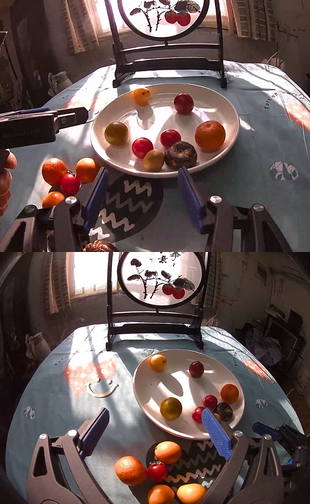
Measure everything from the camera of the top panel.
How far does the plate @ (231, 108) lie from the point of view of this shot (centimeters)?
The depth is 25.1 centimeters.
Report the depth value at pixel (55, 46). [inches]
The depth is 47.1 inches.
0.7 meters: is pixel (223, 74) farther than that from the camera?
no
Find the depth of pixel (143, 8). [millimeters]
Estimated at 388 millimeters.
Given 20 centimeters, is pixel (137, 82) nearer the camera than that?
no
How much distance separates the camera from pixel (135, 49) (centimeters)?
That's 47.1 centimeters.
